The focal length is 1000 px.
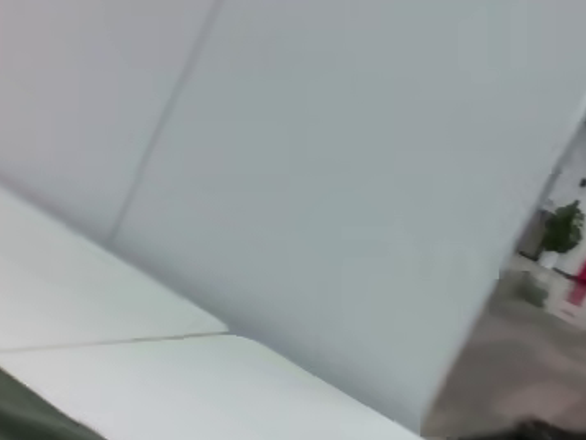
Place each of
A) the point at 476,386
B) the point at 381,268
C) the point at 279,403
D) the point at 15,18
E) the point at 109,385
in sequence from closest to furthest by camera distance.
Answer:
the point at 109,385 → the point at 279,403 → the point at 381,268 → the point at 15,18 → the point at 476,386

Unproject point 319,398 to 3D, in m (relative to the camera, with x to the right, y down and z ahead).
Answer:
(0.023, 0.156, 0.869)

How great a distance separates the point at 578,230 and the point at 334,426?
5.107 meters

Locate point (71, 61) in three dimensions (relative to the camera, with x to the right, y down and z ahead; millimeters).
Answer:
(-240, -171, 1090)

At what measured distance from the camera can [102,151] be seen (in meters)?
1.071

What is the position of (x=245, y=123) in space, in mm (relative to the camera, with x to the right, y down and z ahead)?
(-48, -96, 1007)

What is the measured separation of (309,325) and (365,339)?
5.8 cm

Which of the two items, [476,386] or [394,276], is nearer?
[394,276]

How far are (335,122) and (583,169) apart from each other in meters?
4.966

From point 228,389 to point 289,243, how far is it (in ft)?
0.768

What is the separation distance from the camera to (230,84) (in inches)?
39.95

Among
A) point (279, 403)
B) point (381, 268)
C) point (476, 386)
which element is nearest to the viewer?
point (279, 403)

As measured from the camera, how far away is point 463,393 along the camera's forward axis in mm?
3716

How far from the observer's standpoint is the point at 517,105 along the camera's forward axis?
2.955 feet

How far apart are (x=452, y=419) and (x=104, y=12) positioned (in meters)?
2.510

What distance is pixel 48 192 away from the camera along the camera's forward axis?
3.598ft

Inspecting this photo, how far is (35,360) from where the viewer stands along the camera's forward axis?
66.5cm

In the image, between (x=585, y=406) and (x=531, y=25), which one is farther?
(x=585, y=406)

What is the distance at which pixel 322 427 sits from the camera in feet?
2.603

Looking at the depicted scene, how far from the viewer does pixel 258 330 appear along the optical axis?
3.255 ft

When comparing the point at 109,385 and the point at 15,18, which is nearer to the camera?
the point at 109,385

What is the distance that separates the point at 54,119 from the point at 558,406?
3.533 metres

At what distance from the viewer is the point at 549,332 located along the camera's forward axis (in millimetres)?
5579
